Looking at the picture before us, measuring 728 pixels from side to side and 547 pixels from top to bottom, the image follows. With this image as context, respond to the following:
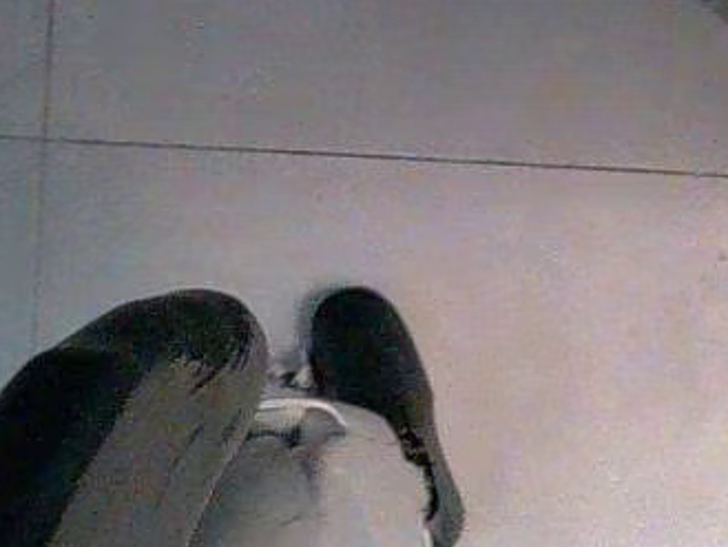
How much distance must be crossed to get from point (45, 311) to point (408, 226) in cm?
27.7

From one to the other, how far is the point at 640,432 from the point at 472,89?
268 millimetres

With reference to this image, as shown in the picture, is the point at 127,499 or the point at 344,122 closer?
the point at 127,499

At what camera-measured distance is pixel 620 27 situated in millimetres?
589

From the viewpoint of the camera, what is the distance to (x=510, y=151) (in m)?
0.612

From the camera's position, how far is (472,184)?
0.619 meters

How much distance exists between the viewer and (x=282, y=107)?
0.635 m

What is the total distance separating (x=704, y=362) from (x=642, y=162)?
14.6 cm

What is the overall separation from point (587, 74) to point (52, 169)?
15.33 inches

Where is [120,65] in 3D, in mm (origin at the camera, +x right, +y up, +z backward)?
(-172, 149, -652)

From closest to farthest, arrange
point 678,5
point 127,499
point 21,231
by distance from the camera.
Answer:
point 127,499 < point 678,5 < point 21,231

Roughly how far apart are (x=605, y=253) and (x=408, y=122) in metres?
0.165

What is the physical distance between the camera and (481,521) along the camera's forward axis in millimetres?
647

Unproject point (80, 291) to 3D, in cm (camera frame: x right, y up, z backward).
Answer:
(-20.6, -1.2, -68.0)

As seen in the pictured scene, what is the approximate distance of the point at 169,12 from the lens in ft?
2.101

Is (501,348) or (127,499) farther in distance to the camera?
(501,348)

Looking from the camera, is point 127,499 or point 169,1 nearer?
point 127,499

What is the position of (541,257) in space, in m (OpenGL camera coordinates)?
(0.124, 0.011, -0.618)

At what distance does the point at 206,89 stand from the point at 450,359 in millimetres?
258

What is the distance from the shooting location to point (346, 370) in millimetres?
599

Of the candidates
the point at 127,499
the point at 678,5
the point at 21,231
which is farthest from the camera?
the point at 21,231

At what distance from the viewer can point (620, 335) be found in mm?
616

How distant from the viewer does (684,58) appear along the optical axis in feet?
1.921
